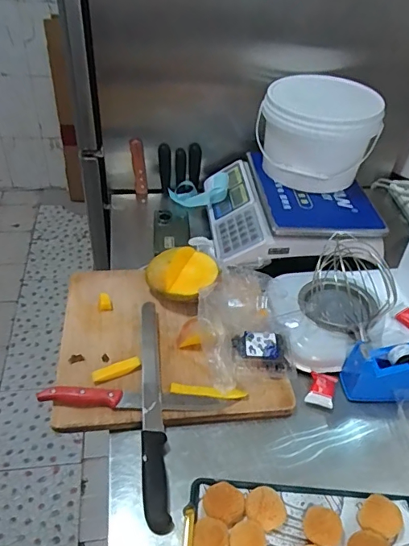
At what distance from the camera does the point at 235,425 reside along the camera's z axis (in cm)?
65.6

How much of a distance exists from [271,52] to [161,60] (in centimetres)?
38.0

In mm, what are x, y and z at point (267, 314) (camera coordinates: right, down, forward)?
(111, 74, 798)

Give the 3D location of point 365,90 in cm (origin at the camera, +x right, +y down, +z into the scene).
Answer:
(31.2, -35.0, 91.9)

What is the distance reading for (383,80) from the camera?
125.9 centimetres

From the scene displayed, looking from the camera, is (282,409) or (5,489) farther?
(5,489)

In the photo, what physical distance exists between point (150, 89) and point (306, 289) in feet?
3.166

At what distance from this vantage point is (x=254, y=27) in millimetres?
1372

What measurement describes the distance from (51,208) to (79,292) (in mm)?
1594

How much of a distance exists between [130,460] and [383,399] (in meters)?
0.390

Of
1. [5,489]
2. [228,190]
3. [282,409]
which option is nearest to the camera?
[282,409]

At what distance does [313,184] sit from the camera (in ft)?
3.131

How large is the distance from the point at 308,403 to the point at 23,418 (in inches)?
43.43

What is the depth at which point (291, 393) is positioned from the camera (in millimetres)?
683

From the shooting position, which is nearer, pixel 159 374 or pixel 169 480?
pixel 169 480

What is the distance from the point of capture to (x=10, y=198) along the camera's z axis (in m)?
2.334

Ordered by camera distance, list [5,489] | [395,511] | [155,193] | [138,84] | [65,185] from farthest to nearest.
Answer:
[65,185], [138,84], [5,489], [155,193], [395,511]

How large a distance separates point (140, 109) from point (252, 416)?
3.526 feet

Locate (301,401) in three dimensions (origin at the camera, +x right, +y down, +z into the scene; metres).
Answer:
(0.149, 0.198, 0.686)

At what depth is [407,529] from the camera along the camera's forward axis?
1.764 ft

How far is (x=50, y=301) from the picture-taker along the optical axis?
1861mm

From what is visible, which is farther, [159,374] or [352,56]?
[352,56]

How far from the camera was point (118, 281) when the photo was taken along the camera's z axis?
0.847 m
